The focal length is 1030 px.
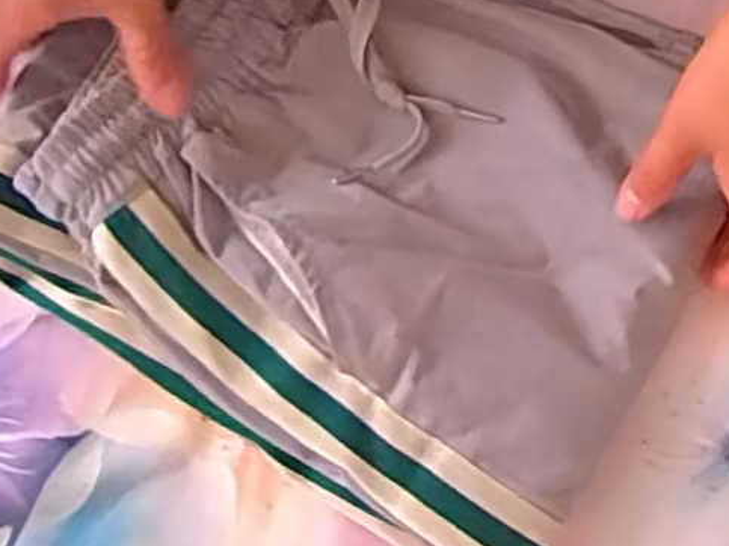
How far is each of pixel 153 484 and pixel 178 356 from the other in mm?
63

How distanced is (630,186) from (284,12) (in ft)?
0.587

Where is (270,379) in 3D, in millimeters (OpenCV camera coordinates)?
(-40, 47, 458)

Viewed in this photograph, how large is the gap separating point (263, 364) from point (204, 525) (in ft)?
0.267

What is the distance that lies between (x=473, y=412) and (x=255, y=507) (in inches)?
4.49

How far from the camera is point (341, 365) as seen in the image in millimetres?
446

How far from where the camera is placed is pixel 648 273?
44.8 cm

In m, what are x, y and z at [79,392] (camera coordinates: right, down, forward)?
(-0.131, 0.056, 0.494)

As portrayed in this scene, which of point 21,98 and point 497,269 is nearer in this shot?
point 497,269

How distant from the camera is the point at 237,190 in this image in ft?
1.534

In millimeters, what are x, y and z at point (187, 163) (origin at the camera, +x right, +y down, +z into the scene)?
(-78, -49, 469)

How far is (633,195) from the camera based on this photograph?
43.8 cm

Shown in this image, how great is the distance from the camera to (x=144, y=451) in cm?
48.5

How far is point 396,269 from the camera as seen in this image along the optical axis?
0.446 metres

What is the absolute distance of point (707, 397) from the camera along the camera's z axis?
18.34 inches

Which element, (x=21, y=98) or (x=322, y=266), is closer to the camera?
(x=322, y=266)

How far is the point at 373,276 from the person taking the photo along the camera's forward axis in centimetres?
44.3

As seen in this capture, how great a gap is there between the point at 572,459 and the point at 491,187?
12.8cm

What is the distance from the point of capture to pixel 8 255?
1.593 ft
